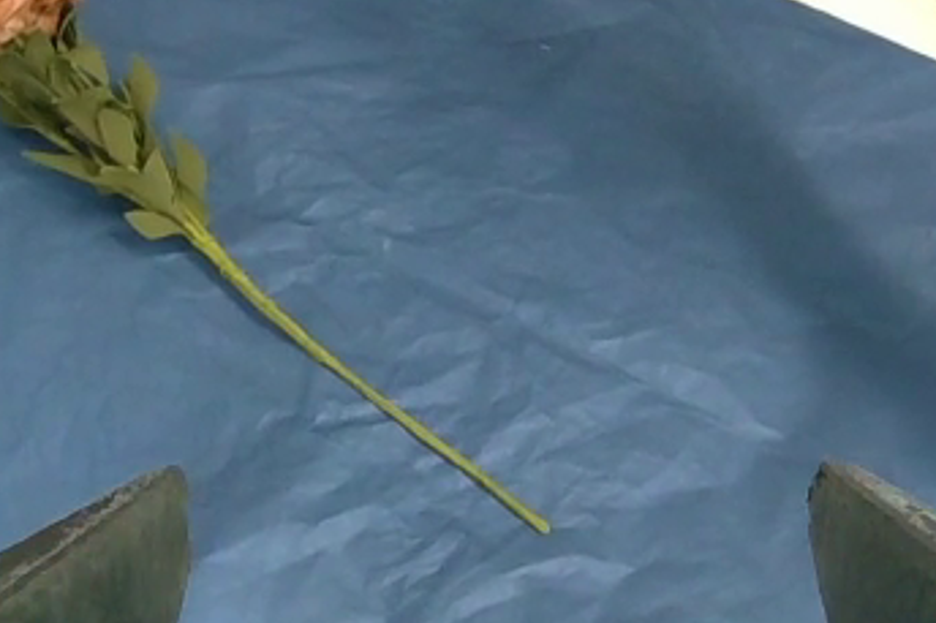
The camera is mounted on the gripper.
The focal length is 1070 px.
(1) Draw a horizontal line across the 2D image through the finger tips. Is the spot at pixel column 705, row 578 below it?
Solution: yes
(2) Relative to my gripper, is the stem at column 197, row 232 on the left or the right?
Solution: left
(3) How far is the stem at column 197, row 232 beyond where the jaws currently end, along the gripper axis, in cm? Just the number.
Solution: 24.4
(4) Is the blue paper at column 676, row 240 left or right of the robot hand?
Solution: right
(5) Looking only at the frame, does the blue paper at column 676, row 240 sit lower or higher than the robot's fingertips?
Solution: higher
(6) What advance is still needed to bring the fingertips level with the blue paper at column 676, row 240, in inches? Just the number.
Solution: 11.6
